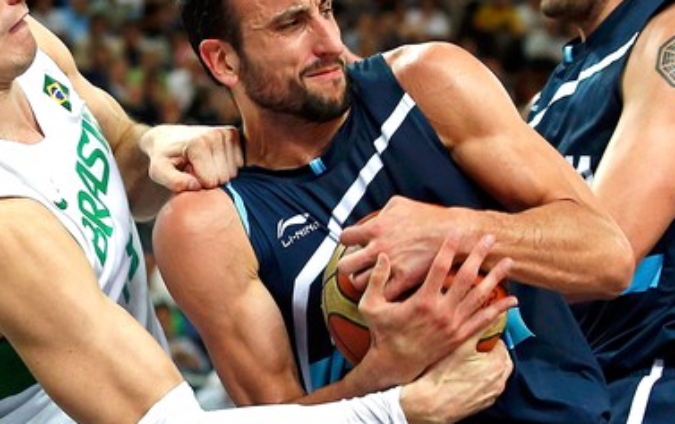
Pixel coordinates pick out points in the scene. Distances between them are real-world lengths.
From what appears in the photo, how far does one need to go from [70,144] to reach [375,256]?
1.03 m

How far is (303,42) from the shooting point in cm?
393

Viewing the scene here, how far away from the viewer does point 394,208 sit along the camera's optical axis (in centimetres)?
357

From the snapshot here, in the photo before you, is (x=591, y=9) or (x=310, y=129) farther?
(x=591, y=9)

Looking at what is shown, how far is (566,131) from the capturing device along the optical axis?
14.9 ft

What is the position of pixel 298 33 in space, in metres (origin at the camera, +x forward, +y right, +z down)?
(3.95, -0.10, -0.44)

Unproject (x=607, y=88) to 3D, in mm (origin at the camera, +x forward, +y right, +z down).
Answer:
(4462, 746, -341)

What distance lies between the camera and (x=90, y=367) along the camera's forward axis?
3579mm

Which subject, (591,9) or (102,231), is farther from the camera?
(591,9)

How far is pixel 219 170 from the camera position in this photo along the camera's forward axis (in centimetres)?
401

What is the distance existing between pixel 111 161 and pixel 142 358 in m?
0.86

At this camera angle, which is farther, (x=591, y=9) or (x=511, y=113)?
(x=591, y=9)

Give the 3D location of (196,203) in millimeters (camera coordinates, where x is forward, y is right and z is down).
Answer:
(3914, -342, -22)

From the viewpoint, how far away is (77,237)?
3815 millimetres

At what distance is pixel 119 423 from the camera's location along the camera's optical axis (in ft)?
11.8

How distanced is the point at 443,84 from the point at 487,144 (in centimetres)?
18

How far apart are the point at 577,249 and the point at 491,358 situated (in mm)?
328

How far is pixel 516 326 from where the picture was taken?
12.6 ft

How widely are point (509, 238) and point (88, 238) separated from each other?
3.32 feet

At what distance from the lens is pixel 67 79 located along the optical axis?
447 cm

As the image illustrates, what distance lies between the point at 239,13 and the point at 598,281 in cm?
111
